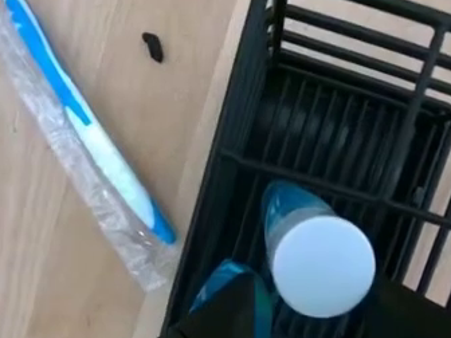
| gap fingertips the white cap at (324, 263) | 1.8 cm |
